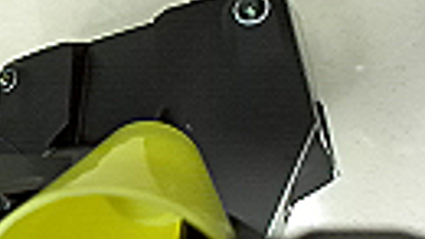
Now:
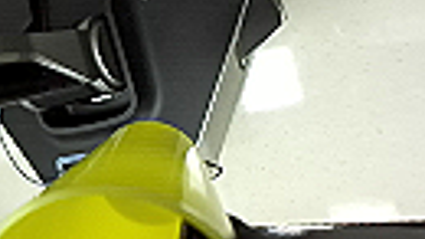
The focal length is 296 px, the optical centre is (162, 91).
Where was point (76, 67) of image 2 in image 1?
hidden
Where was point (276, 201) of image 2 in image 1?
out of view
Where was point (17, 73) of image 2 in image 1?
hidden
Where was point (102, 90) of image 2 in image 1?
hidden
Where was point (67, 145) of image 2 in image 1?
out of view
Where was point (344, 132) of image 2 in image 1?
out of view
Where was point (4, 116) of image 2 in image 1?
hidden
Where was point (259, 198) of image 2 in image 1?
out of view
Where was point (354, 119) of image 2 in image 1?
out of view
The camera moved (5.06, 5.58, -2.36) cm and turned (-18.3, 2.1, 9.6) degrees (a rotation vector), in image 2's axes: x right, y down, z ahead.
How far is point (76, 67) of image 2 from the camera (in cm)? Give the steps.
In image 1: hidden, so can't triangulate
Depth ≈ 40.3 cm
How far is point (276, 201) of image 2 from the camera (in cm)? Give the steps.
In image 1: out of view, so can't triangulate
Depth ≈ 76.1 cm
